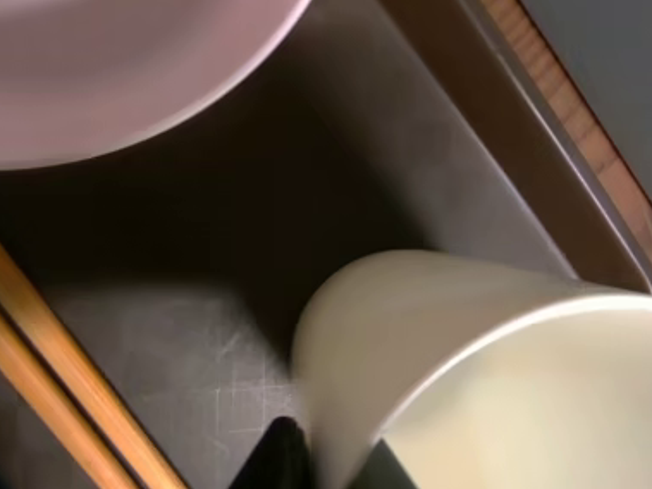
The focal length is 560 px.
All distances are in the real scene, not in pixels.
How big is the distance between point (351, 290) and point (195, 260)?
0.041 metres

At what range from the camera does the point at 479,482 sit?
0.421 feet

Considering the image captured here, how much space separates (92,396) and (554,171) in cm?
13.9

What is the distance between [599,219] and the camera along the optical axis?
0.533ft

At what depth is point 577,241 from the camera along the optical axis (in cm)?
16.9

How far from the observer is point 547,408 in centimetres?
12.1

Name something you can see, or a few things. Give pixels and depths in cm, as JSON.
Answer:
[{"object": "pale green cup", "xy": [553, 420], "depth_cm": 12.0}]

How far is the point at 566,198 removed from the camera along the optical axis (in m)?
0.162

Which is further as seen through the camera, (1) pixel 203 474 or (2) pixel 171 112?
(1) pixel 203 474

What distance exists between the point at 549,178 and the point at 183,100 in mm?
111

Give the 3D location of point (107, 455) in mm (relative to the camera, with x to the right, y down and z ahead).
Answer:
(-58, 56, 145)

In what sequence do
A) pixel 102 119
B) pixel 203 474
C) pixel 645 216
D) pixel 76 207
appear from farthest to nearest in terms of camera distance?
pixel 645 216 → pixel 203 474 → pixel 76 207 → pixel 102 119

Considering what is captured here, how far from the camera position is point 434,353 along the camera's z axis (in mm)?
71

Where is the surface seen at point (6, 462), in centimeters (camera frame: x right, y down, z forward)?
(-8.1, 5.5, 13.9)

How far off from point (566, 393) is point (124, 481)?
0.373 feet

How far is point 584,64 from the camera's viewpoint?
0.154 m

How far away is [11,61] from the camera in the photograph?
0.114 m

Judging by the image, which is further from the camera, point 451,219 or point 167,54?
point 451,219
